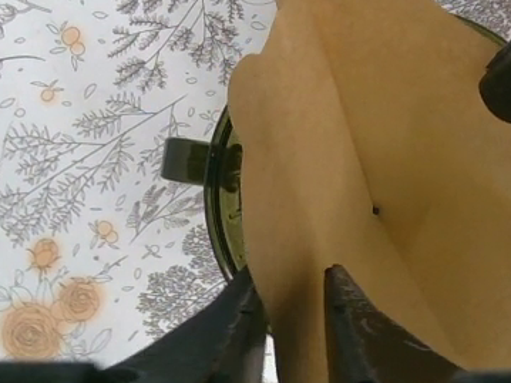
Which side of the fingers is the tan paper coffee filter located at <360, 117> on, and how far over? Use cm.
Right 1.9 centimetres

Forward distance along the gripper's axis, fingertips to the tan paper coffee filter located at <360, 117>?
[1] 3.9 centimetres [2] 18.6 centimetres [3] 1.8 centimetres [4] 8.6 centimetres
[1] 3.9 centimetres

